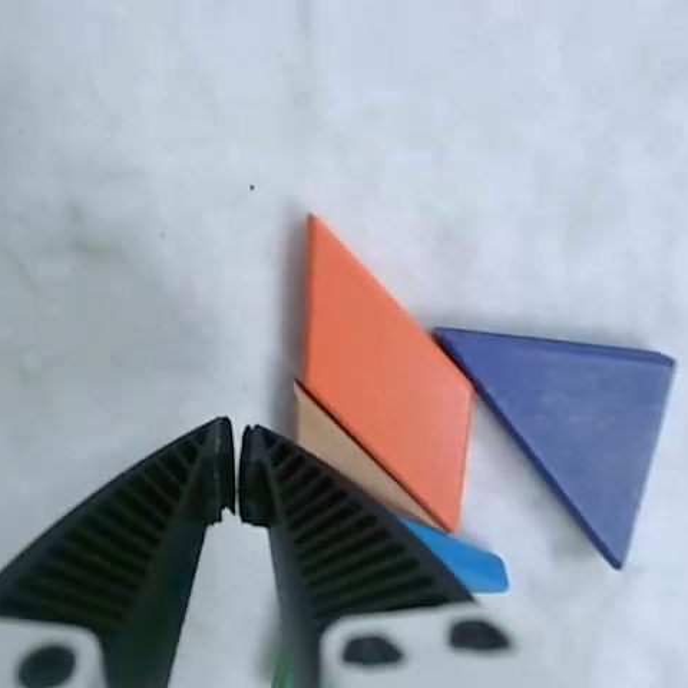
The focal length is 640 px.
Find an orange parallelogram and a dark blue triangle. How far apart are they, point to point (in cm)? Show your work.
Orange parallelogram: pixel (386, 367), depth ~ 13.0 cm
Dark blue triangle: pixel (571, 416), depth ~ 13.2 cm
Gap in the image plane ~ 3.9 cm
Depth gap = 13.2 - 13.0 = 0.2 cm
Straight-line distance = sqrt(gap in the image plane**2 + depth gap**2) = sqrt(3.9**2 + 0.2**2) = 3.9 cm
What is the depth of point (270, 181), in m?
0.128
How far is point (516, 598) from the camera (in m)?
0.153
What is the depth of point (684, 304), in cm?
13.2
